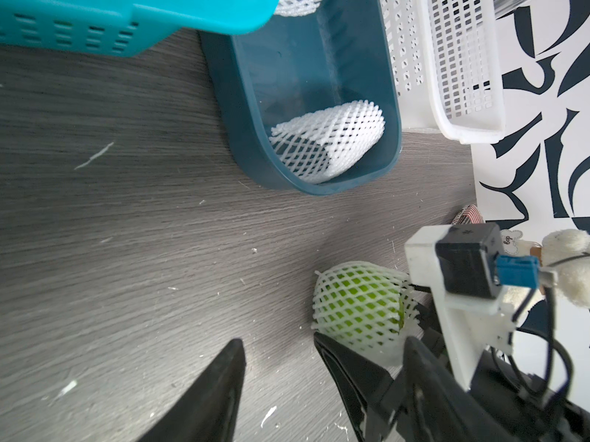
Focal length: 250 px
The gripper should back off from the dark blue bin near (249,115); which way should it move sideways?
right
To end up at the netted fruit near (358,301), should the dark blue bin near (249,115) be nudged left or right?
right
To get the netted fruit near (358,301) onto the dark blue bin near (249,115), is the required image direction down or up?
up
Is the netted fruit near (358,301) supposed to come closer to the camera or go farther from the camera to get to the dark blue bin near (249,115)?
closer
